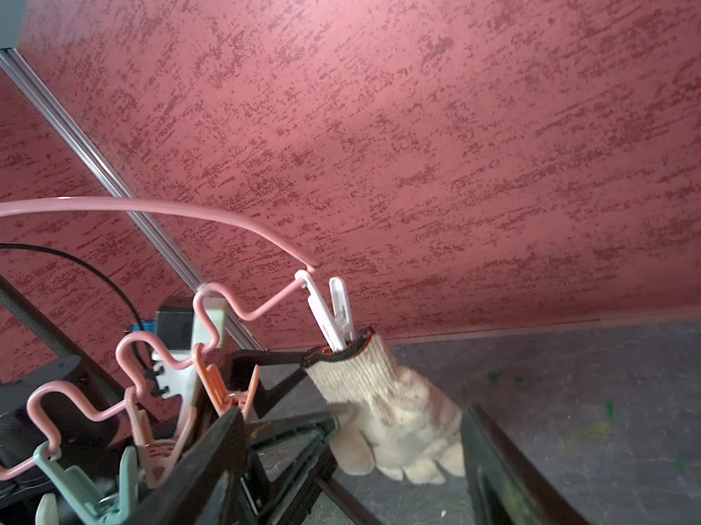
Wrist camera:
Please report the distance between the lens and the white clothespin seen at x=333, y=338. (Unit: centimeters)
23.9 cm

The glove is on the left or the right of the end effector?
right

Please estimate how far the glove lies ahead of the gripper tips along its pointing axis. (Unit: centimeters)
9.0 cm

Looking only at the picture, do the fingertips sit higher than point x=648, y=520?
yes

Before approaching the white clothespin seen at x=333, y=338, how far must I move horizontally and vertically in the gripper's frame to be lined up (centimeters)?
left by 1.5 cm, down by 7.7 cm

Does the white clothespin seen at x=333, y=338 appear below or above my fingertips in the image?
above

